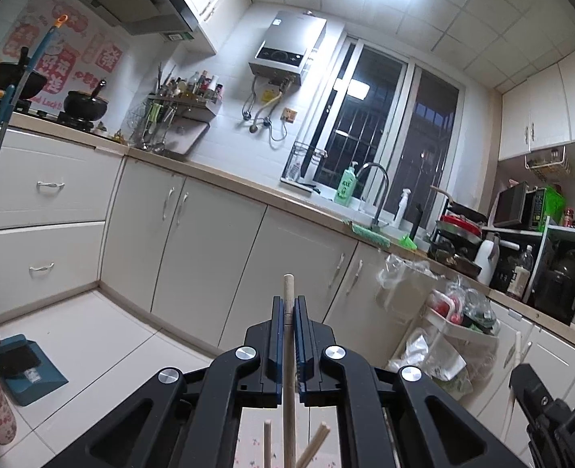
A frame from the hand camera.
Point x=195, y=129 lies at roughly 143.5 centimetres from the camera.
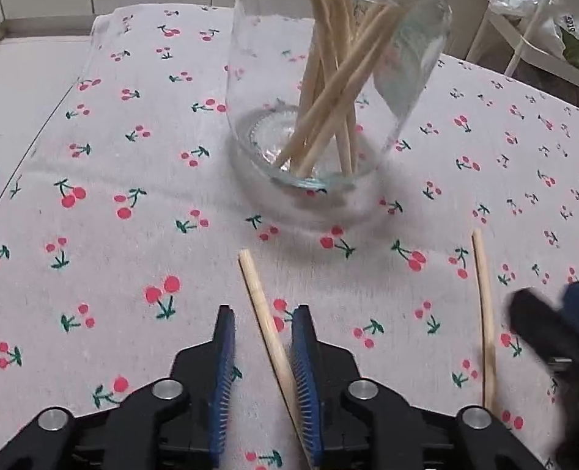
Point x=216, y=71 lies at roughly 21.5 centimetres from the camera.
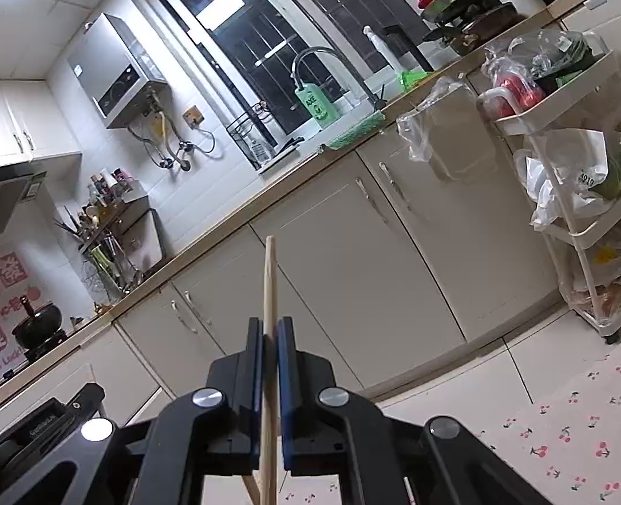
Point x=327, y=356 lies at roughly 112.1 centimetres from the camera.
